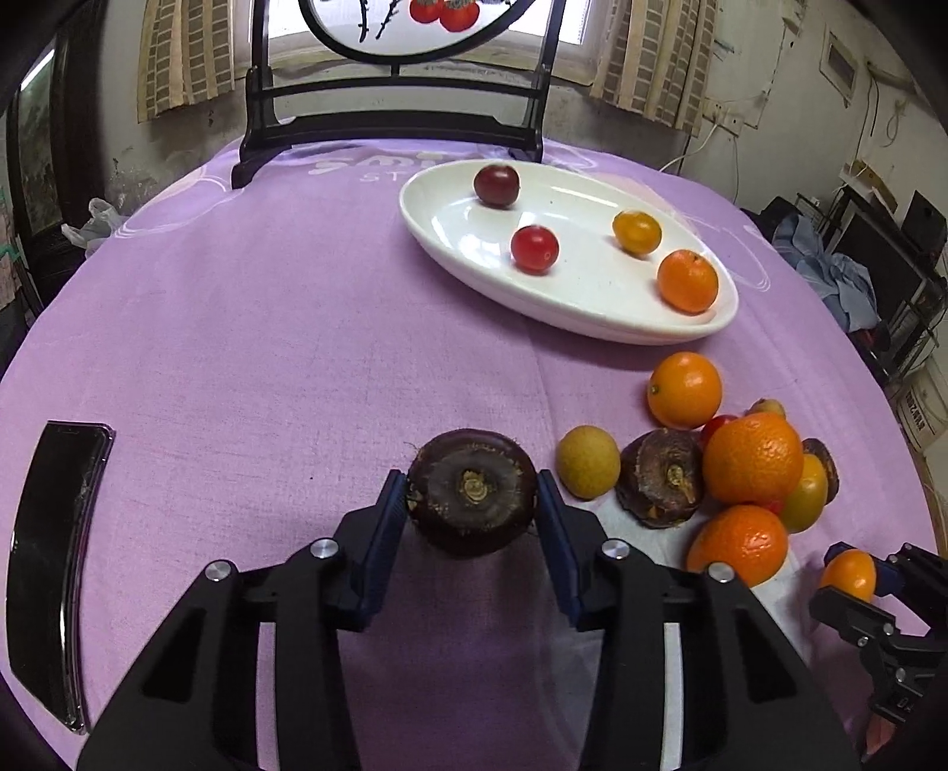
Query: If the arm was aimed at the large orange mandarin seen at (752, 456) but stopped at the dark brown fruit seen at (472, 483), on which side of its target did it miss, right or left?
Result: left
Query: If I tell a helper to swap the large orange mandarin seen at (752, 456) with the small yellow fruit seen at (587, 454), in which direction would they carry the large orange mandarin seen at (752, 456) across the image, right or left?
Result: left
